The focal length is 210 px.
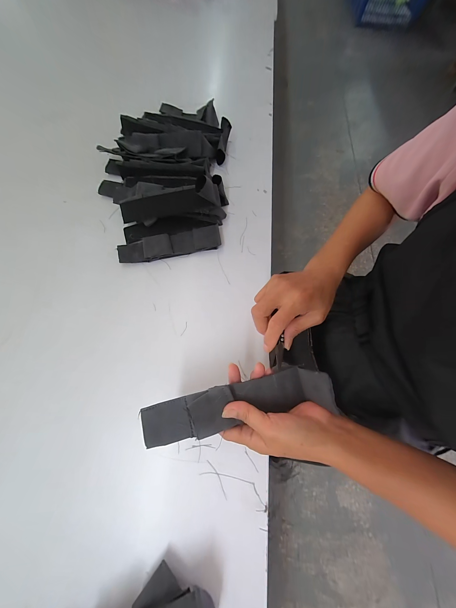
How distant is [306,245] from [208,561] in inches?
54.51

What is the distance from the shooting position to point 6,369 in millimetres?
348

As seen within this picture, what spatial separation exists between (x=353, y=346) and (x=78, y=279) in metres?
0.484

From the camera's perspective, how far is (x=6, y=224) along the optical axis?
47.6cm

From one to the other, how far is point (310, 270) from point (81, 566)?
475mm

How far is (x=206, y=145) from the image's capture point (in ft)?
1.537

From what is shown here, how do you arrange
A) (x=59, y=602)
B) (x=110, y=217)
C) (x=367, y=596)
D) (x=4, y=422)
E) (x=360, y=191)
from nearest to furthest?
(x=59, y=602) → (x=4, y=422) → (x=110, y=217) → (x=367, y=596) → (x=360, y=191)

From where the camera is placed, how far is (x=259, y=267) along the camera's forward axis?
16.09 inches

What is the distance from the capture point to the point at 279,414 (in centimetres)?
21.1

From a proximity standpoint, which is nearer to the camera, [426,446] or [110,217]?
[426,446]

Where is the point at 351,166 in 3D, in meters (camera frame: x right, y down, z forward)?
(0.894, -0.997, 1.505)

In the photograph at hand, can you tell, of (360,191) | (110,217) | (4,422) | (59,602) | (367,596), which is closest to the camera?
(59,602)

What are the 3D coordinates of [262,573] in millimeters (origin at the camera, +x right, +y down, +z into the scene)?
(45, 344, 266)

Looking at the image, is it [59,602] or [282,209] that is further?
[282,209]

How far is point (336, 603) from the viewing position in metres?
0.840

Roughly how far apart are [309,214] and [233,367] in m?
1.463

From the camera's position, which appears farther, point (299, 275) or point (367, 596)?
point (367, 596)

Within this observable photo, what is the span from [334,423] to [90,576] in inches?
14.14

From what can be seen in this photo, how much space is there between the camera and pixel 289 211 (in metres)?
1.359

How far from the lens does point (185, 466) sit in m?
0.300

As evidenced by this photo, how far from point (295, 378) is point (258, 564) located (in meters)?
0.255

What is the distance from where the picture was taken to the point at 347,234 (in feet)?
0.961

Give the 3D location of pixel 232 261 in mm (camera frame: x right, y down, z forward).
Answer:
(10, -86, 417)
